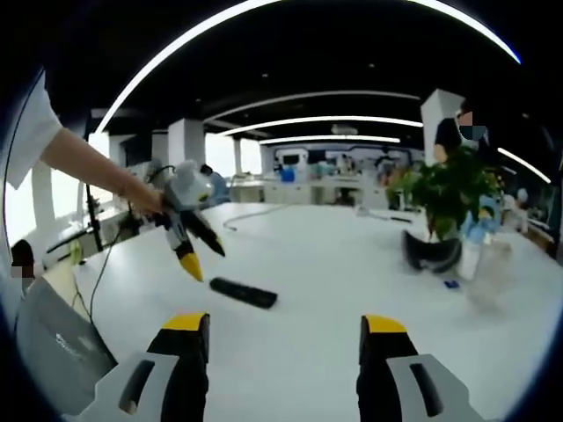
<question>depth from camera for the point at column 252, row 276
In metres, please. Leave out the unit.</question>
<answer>0.4</answer>
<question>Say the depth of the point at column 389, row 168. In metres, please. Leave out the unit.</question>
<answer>2.6</answer>
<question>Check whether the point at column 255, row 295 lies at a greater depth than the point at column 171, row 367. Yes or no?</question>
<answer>Yes</answer>
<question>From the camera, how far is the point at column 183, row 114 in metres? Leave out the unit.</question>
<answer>2.8</answer>
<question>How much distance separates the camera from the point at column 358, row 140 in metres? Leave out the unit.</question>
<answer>4.5</answer>
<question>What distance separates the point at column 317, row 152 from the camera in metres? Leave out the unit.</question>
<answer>4.7</answer>
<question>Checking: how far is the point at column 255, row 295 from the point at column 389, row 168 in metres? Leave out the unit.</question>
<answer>3.1</answer>
